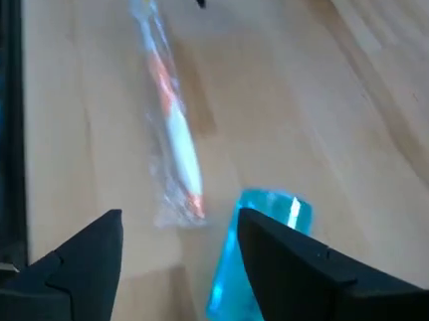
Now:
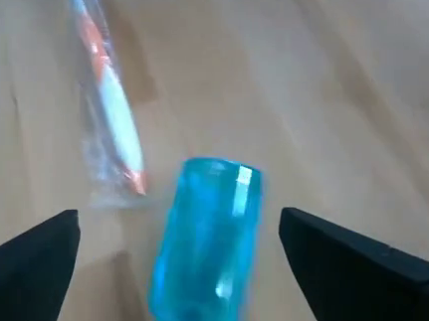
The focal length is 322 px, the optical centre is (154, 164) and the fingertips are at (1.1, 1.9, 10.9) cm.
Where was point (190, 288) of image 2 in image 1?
[244, 303]
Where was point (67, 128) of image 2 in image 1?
[136, 152]
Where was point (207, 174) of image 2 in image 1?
[262, 202]
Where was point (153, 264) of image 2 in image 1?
[212, 280]
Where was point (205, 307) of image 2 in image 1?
[257, 320]
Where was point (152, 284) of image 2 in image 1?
[211, 297]
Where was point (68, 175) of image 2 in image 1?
[135, 193]
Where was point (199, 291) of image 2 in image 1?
[251, 305]
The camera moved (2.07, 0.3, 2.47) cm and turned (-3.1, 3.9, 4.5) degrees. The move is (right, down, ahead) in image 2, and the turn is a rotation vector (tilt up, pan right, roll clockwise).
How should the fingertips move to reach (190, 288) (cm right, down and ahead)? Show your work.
Match in image 1: (244, 303)
Lens distortion: small
Corrected for the turn = (244, 303) rotated by (3.1, -3.9, -4.5) degrees = (229, 274)
Parallax in x = 229 − 190 = 39 px
Pixels from centre = 229 − 154 = 75 px
Depth = (focal length × move right − pixels from centre × move ahead) ÷ parallax = (322 × 2.07 − 75 × 2.47) ÷ 39 = (666.54 − 185.25) ÷ 39 = 481.29 ÷ 39 = 12.3 cm
Right of the camera = (x − centre x) × depth ÷ focal length = (190 − 154) × 12.3 ÷ 322 = 1.4 cm
Down from the camera = (y − centre y) × depth ÷ focal length = (288 − 164) × 12.3 ÷ 322 = 4.7 cm
Offset = (right, down, depth) − fingertips = (1.4, 4.7, 12.3) − (1.1, 1.9, 10.9) = (0.3, 2.8, 1.4) cm
Between the fingers? no
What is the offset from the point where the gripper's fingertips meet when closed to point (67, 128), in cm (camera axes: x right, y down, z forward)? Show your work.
Match in image 1: (136, 152)
Lens distortion: small
Corrected for the turn = (136, 152) rotated by (3.1, -3.9, -4.5) degrees = (112, 137)
Parallax in x = 112 − 67 = 45 px
Pixels from centre = 112 − 154 = -42 px
Depth = (focal length × move right − pixels from centre × move ahead) ÷ parallax = (322 × 2.07 − (-42) × 2.47) ÷ 45 = (666.54 − (-103.74)) ÷ 45 = 770.28 ÷ 45 = 17.1 cm
Right of the camera = (x − centre x) × depth ÷ focal length = (67 − 154) × 17.1 ÷ 322 = -4.6 cm
Down from the camera = (y − centre y) × depth ÷ focal length = (128 − 164) × 17.1 ÷ 322 = -1.9 cm
Offset = (right, down, depth) − fingertips = (-4.6, -1.9, 17.1) − (1.1, 1.9, 10.9) = (-5.7, -3.8, 6.2) cm
Between the fingers? no
